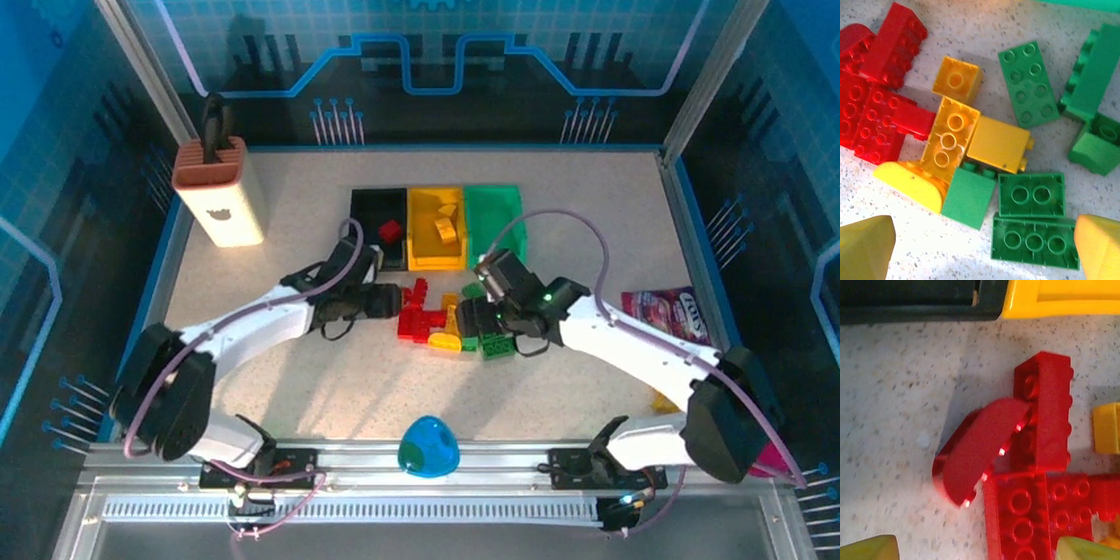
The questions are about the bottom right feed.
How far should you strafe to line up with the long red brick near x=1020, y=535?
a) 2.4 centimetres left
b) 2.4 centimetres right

b

